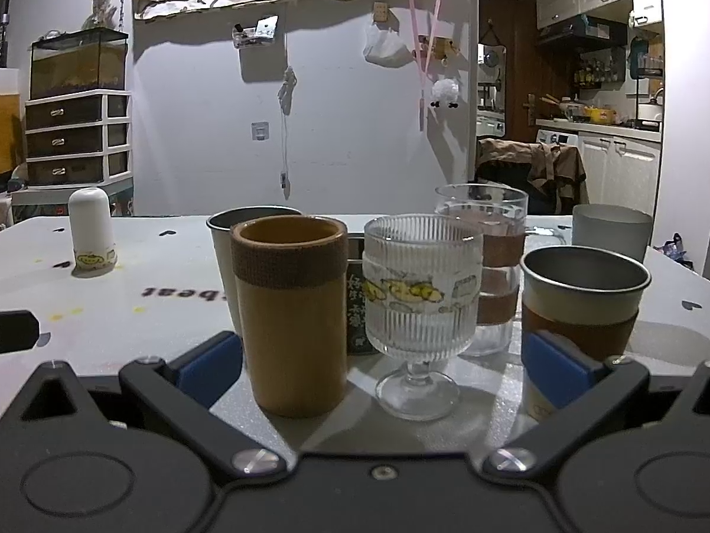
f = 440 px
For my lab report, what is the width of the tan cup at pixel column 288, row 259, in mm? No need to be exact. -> 66mm
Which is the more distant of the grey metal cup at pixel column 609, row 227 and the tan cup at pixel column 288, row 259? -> The grey metal cup
